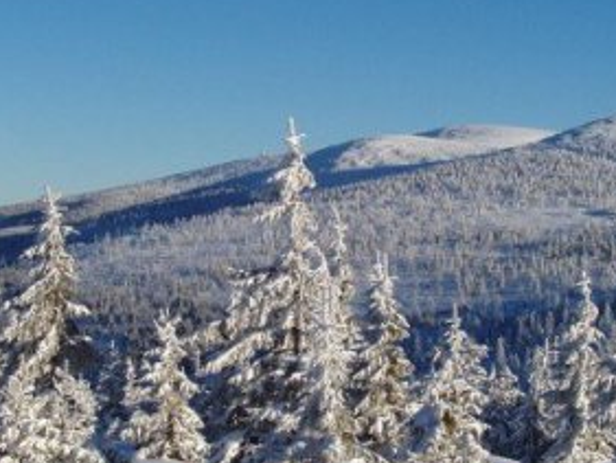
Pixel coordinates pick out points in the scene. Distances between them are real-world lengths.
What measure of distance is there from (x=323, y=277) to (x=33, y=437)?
34.6 ft

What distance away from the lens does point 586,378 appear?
4399cm

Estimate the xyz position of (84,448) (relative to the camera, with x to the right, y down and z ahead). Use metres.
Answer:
(-6.83, 6.64, 34.27)

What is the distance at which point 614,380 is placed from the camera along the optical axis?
1382 inches

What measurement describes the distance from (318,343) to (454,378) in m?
12.3

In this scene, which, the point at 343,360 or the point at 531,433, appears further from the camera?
the point at 531,433

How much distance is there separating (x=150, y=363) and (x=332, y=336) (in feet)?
97.3

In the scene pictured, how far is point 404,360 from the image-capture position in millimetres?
34303

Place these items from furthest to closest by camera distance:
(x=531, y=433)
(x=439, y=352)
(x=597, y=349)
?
(x=531, y=433) > (x=597, y=349) > (x=439, y=352)

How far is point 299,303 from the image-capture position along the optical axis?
3094 centimetres

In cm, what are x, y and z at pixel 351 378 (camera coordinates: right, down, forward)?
(134, 449, 3410)

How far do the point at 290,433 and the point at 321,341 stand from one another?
2.68 m

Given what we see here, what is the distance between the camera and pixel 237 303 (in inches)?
1255

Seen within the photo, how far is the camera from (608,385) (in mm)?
35316

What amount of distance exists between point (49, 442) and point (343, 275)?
33.6 ft

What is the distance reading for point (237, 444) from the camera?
1265 inches

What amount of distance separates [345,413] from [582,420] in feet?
65.5

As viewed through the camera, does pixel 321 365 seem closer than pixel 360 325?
Yes

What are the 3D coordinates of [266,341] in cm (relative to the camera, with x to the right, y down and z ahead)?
(-116, 308, 3140)

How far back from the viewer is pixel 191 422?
48639mm

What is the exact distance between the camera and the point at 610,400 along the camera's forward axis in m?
34.7

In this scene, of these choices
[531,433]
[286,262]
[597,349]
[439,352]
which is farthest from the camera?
[531,433]

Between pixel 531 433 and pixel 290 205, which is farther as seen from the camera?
pixel 531 433
